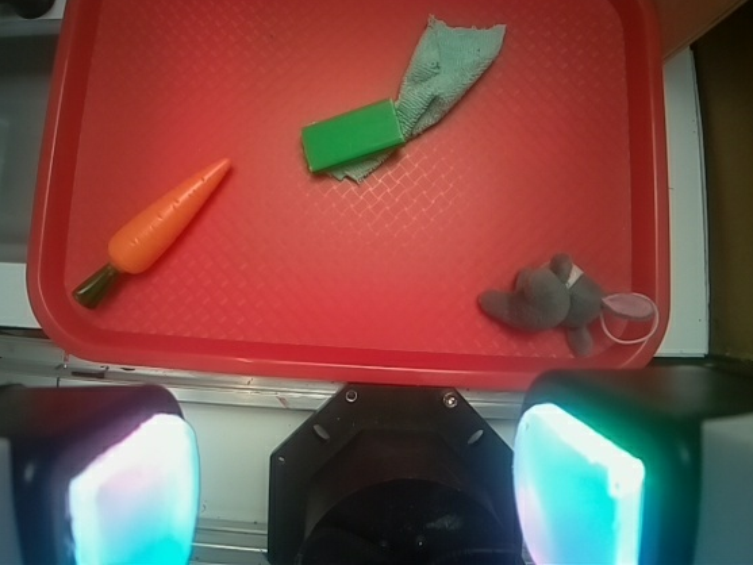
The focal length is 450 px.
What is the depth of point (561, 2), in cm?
31.2
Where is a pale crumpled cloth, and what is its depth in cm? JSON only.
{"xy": [452, 72], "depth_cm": 29.8}
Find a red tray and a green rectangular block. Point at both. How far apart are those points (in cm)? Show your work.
Red tray: pixel (266, 303), depth ≈ 29.5 cm
Green rectangular block: pixel (353, 137), depth ≈ 28.7 cm
Offset in the image plane ≈ 12.2 cm
Depth offset = 29.5 − 28.7 = 0.8 cm
Distance = √(offset in the image plane² + depth offset²) = √(12.2² + 0.8²) = 12.2 cm
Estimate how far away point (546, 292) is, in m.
0.27
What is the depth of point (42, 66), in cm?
32.7
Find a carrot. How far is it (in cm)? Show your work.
Location: (166, 218)
Opposite edges: (76, 298), (230, 166)
Apparent size = √((230 − 76)² + (298 − 166)²) = 203 px
Physical size ≈ 13.4 cm
Distance from the camera = focal length × physical size / apparent size = 450 × 13.4 / 203 = 29.7 cm
